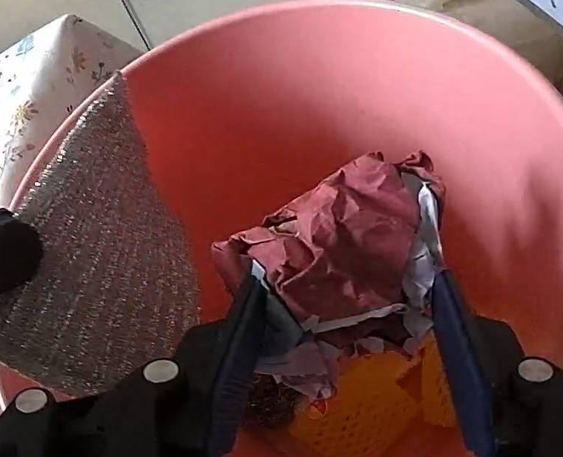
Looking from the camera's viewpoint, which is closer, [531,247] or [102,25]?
[531,247]

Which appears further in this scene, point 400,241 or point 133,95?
point 133,95

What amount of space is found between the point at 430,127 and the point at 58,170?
0.159 metres

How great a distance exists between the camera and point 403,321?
0.389 ft

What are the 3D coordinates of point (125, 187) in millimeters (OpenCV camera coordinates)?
(-60, -14, 167)

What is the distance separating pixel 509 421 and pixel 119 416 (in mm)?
66

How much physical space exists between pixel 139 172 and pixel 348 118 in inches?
4.37

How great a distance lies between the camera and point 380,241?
4.54 inches

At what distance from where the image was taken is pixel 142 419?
0.071 meters

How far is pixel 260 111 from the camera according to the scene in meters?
0.231

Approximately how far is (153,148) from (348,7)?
0.117m

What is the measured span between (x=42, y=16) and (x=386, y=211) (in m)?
0.960

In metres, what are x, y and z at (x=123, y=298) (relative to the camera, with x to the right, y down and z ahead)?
(-0.055, 0.025, 0.151)

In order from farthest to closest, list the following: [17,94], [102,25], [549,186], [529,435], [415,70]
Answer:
[102,25] > [17,94] > [415,70] > [549,186] > [529,435]

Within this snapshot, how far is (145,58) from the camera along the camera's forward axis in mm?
203

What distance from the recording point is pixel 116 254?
0.154 meters

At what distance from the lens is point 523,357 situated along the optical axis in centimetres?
8.2

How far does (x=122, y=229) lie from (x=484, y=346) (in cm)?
12.6

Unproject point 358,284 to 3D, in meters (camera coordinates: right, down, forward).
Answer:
(0.019, 0.014, 0.114)

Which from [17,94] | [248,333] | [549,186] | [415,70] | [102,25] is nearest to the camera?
[248,333]

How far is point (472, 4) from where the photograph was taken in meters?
0.351

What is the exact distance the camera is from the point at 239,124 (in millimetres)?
234

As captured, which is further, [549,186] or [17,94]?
[17,94]
